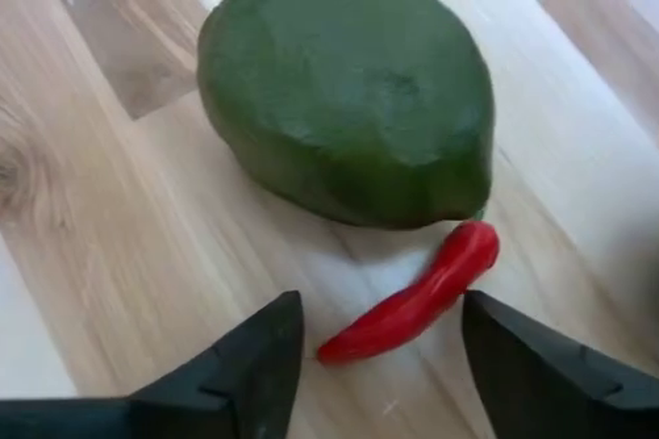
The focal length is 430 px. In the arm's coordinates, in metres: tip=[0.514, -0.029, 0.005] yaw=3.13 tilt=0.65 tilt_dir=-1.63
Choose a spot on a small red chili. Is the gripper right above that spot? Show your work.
Small red chili: at (413, 305)
Going straight down, the gripper lands at: (385, 311)
Offset right in the image ≈ 0.005 m
Offset up in the image ≈ 0.000 m
Image right, in the arm's axes = (cos(yaw), sin(yaw)) = (cos(3.13), sin(3.13)) = (-1.000, 0.012)
Image up, in the arm's axes = (-sin(yaw), cos(yaw)) = (-0.012, -1.000)
Move = offset right * image right + offset up * image up = 0.005 * (-1.000, 0.012) + 0.000 * (-0.012, -1.000) = (-0.005, 0.000) m
Target = tip + move = (0.514, -0.029) + (-0.005, 0.000) = (0.509, -0.029) m
Distance to move = sqrt((-0.005)^2 + 0.000^2) = 0.005 m
Lined up (within 0.02 m)? 0.005 < 0.02, so yes
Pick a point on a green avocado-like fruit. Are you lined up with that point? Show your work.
Green avocado-like fruit: at (350, 107)
Going straight down, the gripper lands at: (385, 311)
Offset right in the image ≈ -0.011 m
Offset up in the image ≈ 0.033 m
Image right, in the arm's axes = (cos(yaw), sin(yaw)) = (cos(3.13), sin(3.13)) = (-1.000, 0.012)
Image up, in the arm's axes = (-sin(yaw), cos(yaw)) = (-0.012, -1.000)
Move = offset right * image right + offset up * image up = -0.011 * (-1.000, 0.012) + 0.033 * (-0.012, -1.000) = (0.011, -0.033) m
Target = tip + move = (0.514, -0.029) + (0.011, -0.033) = (0.525, -0.062) m
Distance to move = sqrt(0.011^2 + (-0.033)^2) = 0.035 m
Lined up (within 0.02 m)? 0.035 >= 0.02, so no
